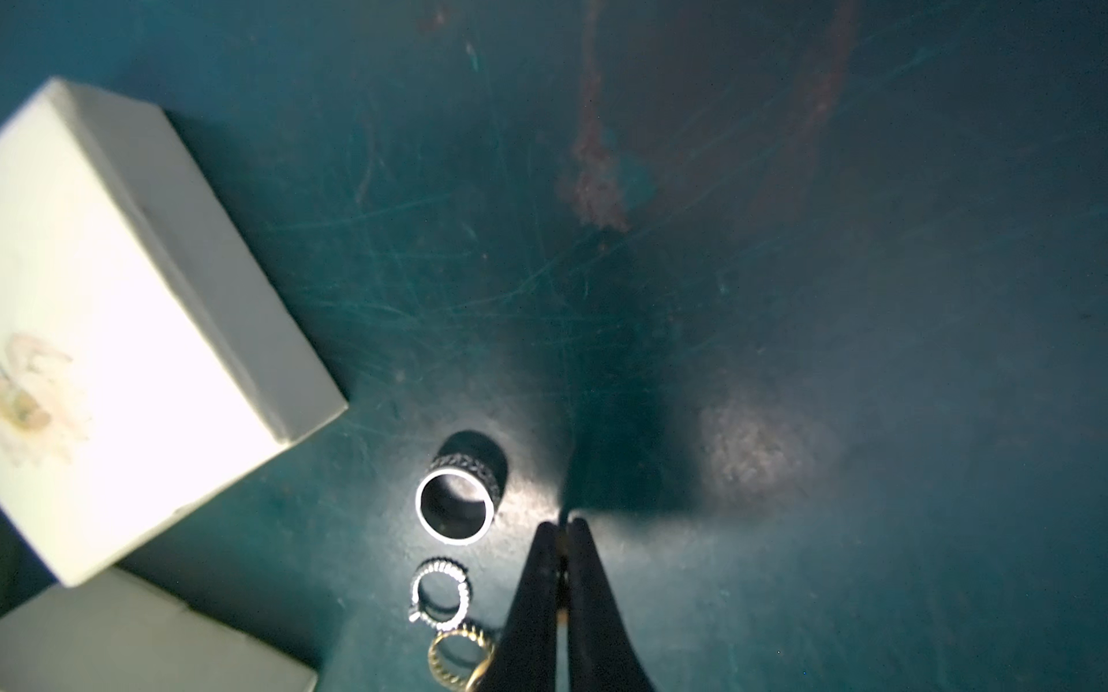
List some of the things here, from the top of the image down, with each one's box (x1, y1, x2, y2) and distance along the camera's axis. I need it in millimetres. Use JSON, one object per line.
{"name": "silver ring", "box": [415, 453, 501, 546], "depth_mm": 109}
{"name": "silver ring", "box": [409, 558, 471, 631], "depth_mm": 118}

